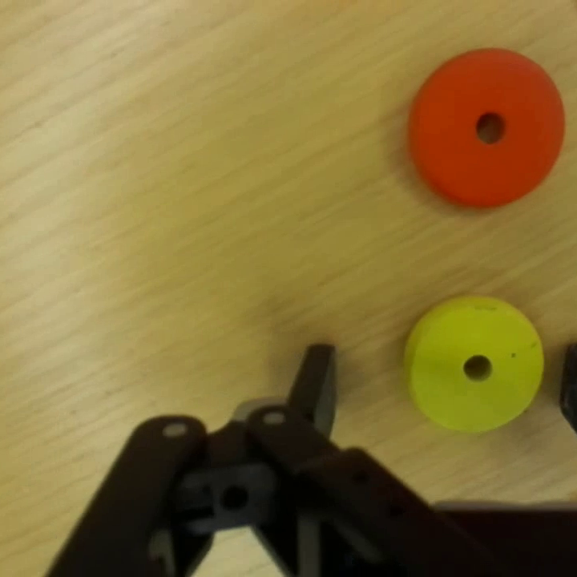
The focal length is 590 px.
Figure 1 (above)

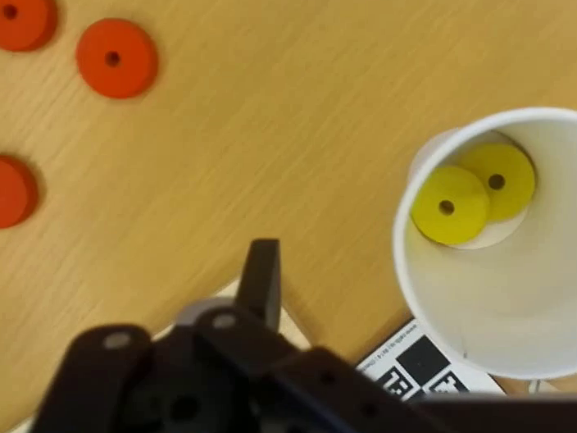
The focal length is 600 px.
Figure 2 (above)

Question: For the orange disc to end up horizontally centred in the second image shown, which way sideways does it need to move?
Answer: right

